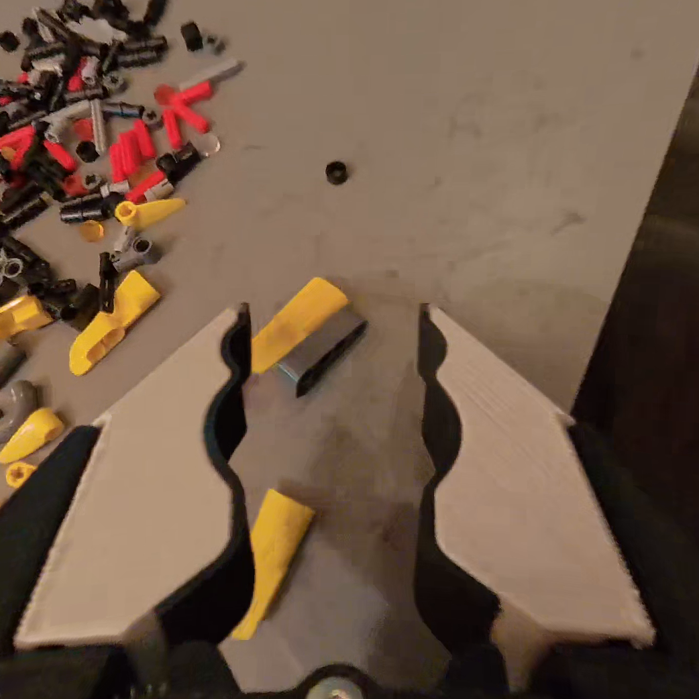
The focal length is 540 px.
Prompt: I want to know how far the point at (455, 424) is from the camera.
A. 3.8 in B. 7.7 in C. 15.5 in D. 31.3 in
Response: A

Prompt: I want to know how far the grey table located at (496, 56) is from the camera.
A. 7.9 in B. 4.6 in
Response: A

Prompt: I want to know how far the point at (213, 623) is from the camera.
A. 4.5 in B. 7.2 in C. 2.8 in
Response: C

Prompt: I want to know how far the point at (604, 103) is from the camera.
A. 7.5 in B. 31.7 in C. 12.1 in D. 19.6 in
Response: A

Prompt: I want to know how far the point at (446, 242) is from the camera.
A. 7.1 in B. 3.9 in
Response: A

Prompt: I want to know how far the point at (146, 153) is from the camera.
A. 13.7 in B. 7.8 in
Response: B

